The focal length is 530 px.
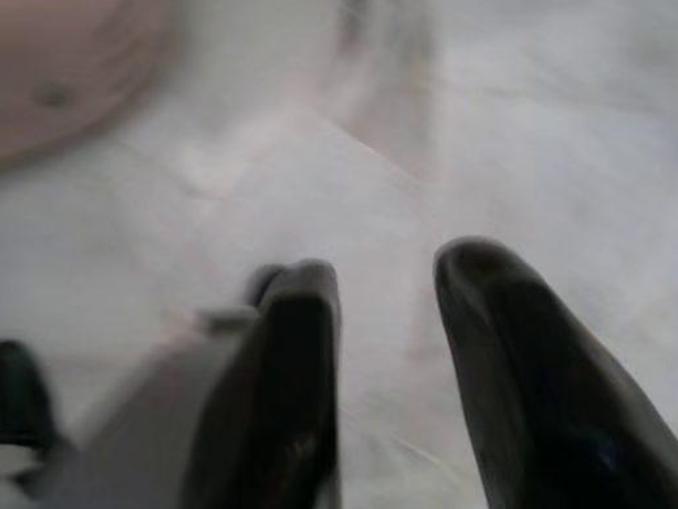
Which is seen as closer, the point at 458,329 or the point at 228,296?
the point at 458,329

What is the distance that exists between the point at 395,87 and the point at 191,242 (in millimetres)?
313

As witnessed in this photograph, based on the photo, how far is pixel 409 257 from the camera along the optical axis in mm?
650

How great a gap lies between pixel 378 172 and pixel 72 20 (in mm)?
360

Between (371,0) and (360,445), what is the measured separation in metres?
0.546

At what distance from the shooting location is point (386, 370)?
0.648 m

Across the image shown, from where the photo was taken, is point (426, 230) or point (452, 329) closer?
point (452, 329)

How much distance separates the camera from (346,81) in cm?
64.4

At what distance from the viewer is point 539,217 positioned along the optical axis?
0.665 meters

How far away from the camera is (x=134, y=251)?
0.626m

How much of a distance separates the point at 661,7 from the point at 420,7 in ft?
1.471

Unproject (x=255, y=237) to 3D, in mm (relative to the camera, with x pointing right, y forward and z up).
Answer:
(-101, 635, 21)

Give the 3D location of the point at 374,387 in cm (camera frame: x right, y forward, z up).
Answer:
(4.3, 64.7, -16.3)

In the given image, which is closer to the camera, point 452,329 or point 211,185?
point 452,329

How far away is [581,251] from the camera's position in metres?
0.671

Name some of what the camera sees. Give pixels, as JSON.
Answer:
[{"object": "pillow", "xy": [3, 54]}]

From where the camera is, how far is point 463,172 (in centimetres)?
65.5

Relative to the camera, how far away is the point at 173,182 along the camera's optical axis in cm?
62.8
